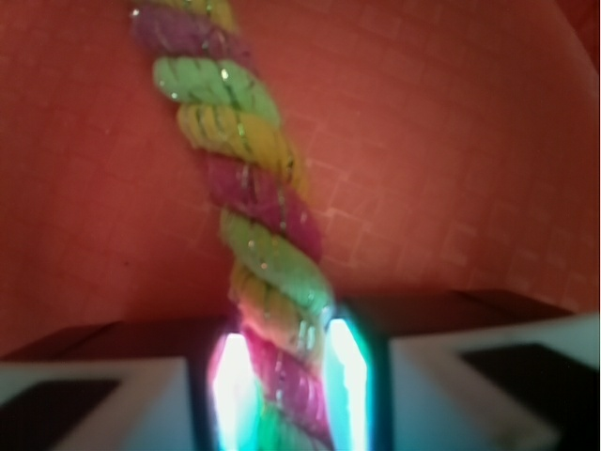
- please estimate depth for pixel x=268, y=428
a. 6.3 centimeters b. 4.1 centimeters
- a.
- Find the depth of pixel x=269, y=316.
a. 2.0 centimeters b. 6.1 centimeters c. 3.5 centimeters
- b.
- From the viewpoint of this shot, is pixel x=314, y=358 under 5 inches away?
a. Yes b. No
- a.
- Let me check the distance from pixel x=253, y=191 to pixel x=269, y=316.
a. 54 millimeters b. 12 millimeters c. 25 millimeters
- c.
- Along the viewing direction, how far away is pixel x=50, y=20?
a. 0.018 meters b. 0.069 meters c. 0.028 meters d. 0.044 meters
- b.
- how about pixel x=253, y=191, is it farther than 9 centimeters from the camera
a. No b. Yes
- a.
